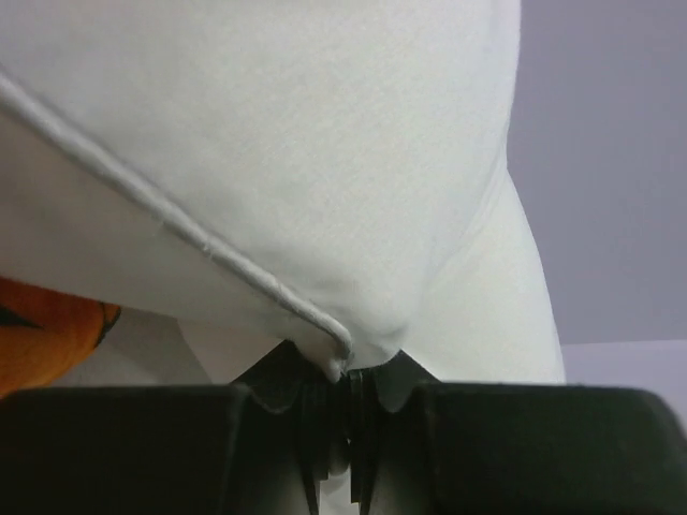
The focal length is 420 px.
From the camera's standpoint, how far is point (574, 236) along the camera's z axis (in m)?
0.613

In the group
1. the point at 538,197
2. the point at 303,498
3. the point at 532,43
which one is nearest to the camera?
the point at 303,498

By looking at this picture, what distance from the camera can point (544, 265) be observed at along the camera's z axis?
2.188 ft

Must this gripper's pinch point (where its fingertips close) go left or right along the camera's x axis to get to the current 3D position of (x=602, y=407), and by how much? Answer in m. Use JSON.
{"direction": "right", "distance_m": 0.023}

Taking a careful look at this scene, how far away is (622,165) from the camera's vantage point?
1.701 ft

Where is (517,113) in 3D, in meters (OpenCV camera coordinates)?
(0.214, -0.173, 0.508)

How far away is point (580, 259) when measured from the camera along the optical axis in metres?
0.640

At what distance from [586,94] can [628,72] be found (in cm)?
4.2

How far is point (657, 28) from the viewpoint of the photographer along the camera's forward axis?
412mm

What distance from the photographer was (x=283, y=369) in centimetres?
8.6

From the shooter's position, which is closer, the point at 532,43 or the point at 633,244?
the point at 532,43

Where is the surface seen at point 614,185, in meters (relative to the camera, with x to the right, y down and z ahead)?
(0.352, -0.092, 0.540)

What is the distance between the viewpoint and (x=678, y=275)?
0.612 meters

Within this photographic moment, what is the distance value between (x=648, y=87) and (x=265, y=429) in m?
0.566

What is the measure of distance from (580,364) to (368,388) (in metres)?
0.810

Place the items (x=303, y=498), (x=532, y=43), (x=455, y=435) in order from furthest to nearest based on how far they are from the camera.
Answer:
(x=532, y=43) > (x=303, y=498) > (x=455, y=435)

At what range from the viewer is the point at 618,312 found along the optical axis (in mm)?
697

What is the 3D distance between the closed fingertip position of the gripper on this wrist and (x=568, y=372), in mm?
749

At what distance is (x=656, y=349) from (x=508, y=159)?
0.451 metres

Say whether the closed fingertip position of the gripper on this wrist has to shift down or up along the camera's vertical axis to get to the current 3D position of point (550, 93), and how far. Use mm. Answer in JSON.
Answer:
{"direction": "up", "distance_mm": 205}

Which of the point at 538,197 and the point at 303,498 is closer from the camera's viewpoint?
the point at 303,498

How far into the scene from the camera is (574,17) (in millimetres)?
424

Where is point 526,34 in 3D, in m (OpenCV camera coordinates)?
(0.197, -0.236, 0.446)

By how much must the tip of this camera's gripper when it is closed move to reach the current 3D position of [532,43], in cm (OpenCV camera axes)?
(20.9, -24.8, 30.1)

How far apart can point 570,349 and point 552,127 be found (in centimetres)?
45.6

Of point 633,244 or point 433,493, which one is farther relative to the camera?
point 633,244

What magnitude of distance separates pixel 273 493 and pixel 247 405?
2.0 cm
